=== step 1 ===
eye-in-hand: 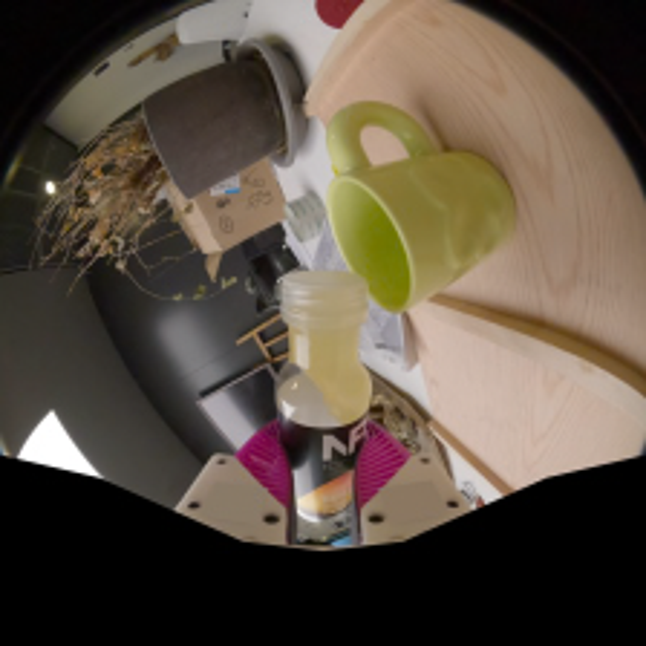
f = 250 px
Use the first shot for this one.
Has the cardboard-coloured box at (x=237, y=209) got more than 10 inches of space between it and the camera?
yep

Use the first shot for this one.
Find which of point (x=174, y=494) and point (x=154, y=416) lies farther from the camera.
point (x=154, y=416)

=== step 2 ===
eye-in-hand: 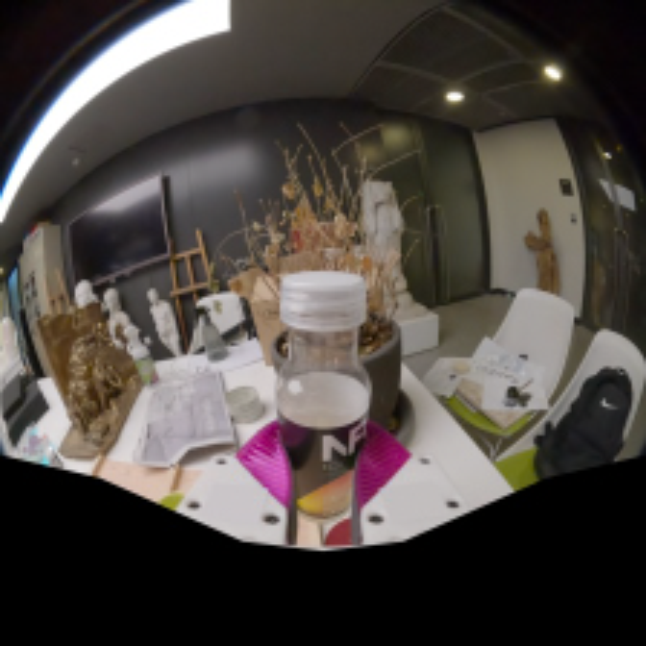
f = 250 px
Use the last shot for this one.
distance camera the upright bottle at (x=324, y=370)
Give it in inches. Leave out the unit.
4.1

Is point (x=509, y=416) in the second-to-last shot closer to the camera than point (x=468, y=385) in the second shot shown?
yep

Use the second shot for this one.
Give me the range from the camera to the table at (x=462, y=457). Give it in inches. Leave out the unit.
13.6

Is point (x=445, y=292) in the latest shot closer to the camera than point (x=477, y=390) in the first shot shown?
nope

